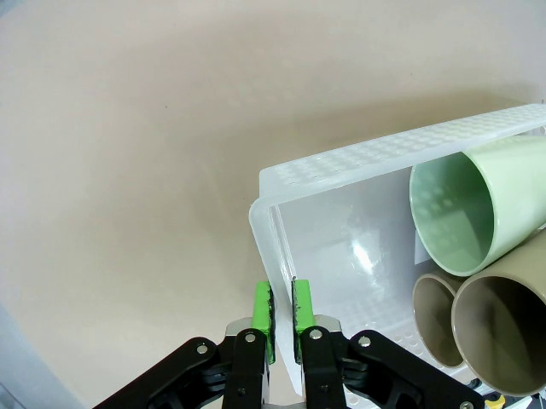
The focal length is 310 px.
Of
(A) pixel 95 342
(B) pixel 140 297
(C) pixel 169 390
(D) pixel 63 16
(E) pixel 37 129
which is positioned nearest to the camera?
(C) pixel 169 390

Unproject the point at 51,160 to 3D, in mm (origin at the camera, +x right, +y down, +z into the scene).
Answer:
(-194, -42, 221)

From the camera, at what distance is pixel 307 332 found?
10.4 cm

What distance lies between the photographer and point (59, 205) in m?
0.237

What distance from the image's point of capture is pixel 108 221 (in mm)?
244

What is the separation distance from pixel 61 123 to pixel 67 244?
0.118m

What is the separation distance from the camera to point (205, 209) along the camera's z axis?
0.241 meters

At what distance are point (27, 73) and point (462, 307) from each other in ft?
1.261

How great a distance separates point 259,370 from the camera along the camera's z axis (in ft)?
0.274

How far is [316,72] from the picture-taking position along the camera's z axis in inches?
7.95

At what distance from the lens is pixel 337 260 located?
0.254 meters

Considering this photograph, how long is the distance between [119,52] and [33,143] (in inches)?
4.65

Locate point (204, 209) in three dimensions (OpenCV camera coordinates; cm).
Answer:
(-5.4, 0.0, 24.1)

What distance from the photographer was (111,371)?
330mm

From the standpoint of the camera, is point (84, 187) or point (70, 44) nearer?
point (70, 44)

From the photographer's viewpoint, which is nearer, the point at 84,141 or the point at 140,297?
the point at 84,141

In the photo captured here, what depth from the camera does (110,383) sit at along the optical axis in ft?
1.122

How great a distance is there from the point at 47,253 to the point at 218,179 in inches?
8.11

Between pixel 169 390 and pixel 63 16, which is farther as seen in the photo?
pixel 63 16

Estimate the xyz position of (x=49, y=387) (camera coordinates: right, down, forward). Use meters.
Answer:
(-0.385, 0.308, 0.365)

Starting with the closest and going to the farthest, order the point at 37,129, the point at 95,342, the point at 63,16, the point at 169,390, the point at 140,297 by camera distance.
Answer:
the point at 169,390 < the point at 63,16 < the point at 37,129 < the point at 140,297 < the point at 95,342

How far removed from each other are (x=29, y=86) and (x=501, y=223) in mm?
355

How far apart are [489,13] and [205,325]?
1.302ft
